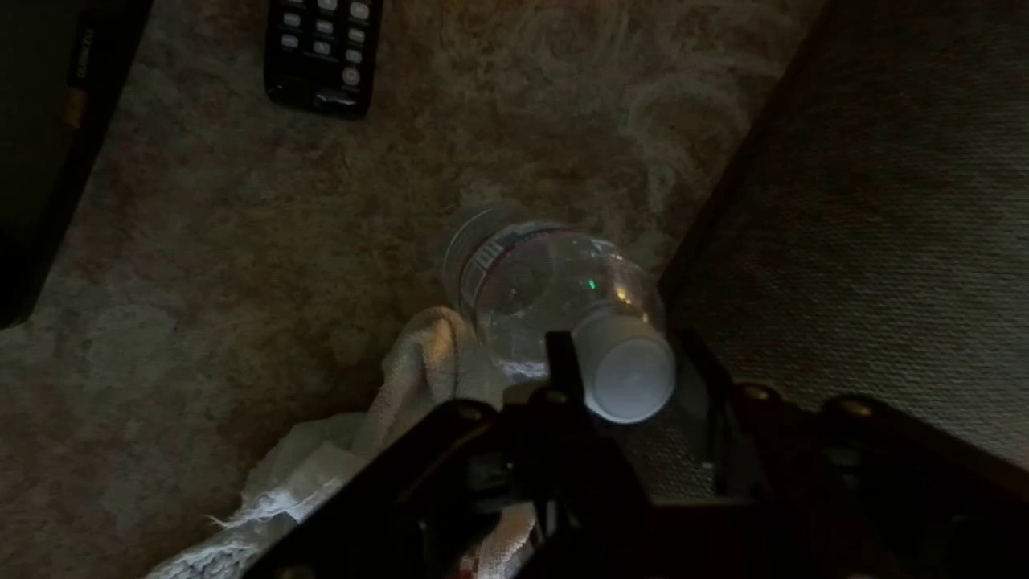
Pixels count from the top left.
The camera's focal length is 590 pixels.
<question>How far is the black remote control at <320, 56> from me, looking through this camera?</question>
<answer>268 millimeters</answer>
